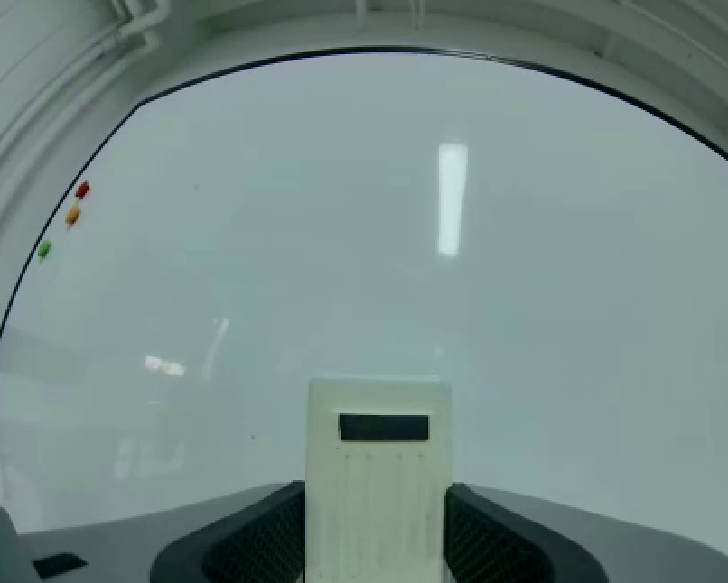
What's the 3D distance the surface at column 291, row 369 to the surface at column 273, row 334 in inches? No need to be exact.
1in
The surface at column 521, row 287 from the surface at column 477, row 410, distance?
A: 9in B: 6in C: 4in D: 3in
D
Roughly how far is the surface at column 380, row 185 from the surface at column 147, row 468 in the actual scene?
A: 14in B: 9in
B
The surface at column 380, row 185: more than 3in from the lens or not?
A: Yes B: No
A
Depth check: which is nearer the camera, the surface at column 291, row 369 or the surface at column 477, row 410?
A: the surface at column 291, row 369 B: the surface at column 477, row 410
B
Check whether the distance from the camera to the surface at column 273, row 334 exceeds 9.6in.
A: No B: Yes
A
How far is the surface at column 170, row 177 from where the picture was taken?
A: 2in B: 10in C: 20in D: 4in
B
